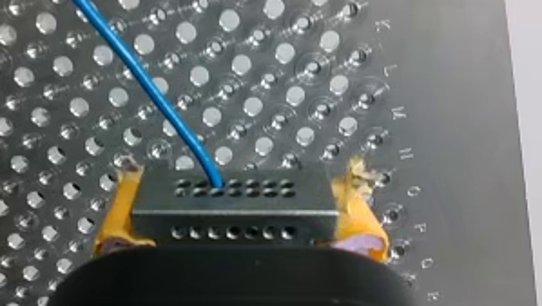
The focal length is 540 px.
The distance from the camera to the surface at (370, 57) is 24.5 centimetres.
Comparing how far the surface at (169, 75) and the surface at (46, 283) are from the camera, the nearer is the surface at (169, 75).
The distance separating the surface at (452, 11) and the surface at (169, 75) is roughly 12.6 centimetres.
